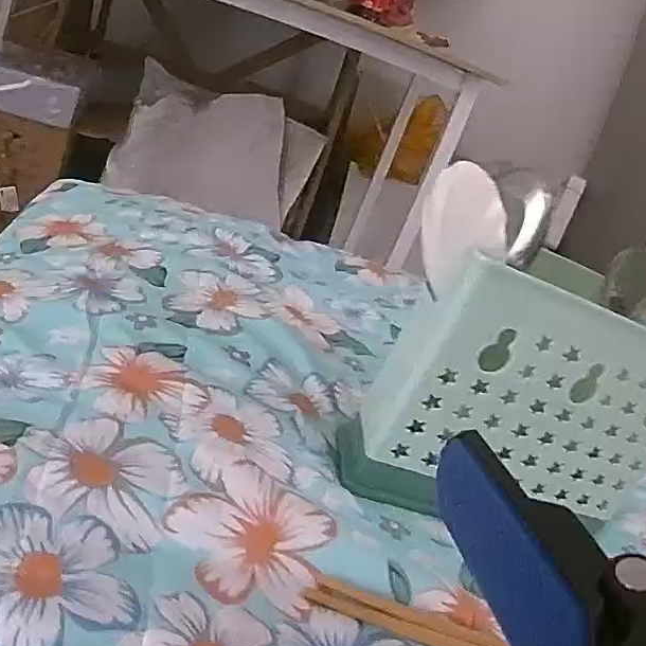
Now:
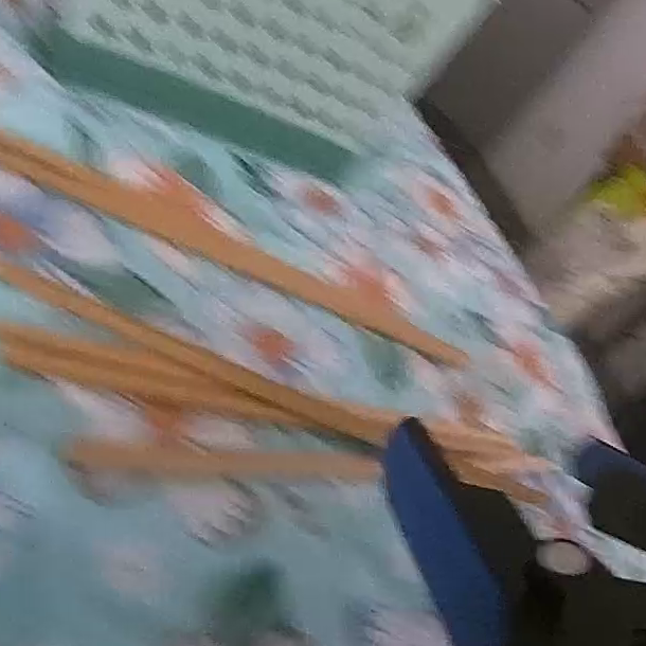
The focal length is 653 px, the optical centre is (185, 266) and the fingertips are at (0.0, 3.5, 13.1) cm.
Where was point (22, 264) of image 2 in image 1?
out of view
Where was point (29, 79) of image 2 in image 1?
[342, 515]
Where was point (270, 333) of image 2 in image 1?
out of view
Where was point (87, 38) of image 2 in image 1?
[386, 460]
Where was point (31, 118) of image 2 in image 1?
[355, 562]
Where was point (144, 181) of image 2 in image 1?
[446, 607]
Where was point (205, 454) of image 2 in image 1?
out of view
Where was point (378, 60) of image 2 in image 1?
[632, 446]
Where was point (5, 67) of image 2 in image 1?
[322, 505]
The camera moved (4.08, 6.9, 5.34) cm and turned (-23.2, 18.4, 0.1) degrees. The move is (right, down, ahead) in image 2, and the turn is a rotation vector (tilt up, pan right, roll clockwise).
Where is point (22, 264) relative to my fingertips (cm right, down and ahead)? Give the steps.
Same point in image 1: out of view, so can't triangulate
Depth ≈ 19.7 cm
Right of the camera = (x − centre x) × depth / focal length = (22 − 185) × 19.7 / 653 = -4.9 cm
Down from the camera = (y − centre y) × depth / focal length = (264 − 266) × 19.7 / 653 = -0.1 cm
From the fingertips = (right, down, depth) − fingertips = (-4.9, -0.1, 19.7) − (0.0, 3.5, 13.1) = (-4.9, -3.6, 6.6) cm
If I closed now, would that point be between the fingertips? no
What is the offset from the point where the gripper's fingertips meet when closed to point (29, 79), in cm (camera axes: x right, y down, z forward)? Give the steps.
Same point in image 1: (342, 515)
Lens distortion: too large to triangulate
Depth ≈ 24.3 cm
Right of the camera ≈ -6.1 cm
Down from the camera ≈ -7.3 cm
From the fingertips = (right, down, depth) − fingertips = (-6.1, -7.3, 24.3) − (0.0, 3.5, 13.1) = (-6.1, -10.8, 11.2) cm
If I closed now, would that point be between the fingertips? no
